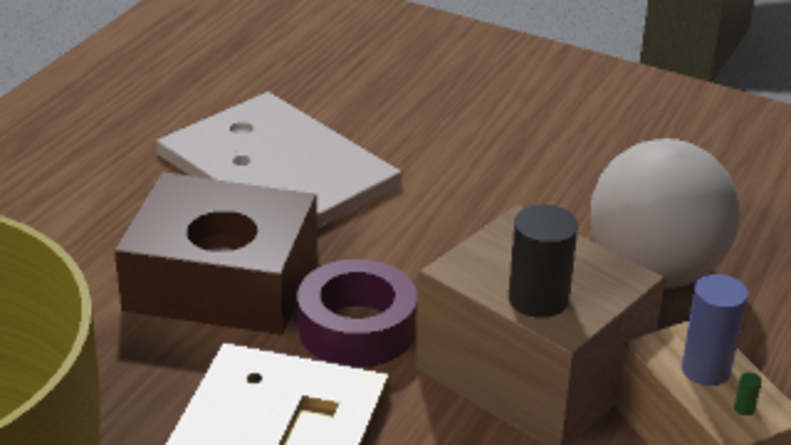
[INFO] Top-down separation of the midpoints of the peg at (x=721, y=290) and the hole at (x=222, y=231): 21.4 centimeters
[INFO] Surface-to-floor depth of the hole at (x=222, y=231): 1.2 centimeters
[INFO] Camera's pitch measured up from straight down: 54°
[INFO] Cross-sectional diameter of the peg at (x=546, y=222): 2.4 centimeters
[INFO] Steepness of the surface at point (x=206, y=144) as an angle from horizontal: 0°
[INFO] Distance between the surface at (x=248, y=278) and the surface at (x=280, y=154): 12.7 centimeters
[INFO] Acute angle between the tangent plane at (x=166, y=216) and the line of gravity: 90°
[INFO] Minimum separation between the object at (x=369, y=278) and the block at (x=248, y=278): 0.5 centimeters
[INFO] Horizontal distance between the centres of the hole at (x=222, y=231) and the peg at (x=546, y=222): 14.6 centimeters
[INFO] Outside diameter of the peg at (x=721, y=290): 2.0 centimeters
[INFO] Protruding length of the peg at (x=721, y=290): 3.9 centimeters
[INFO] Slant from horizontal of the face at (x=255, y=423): 0°
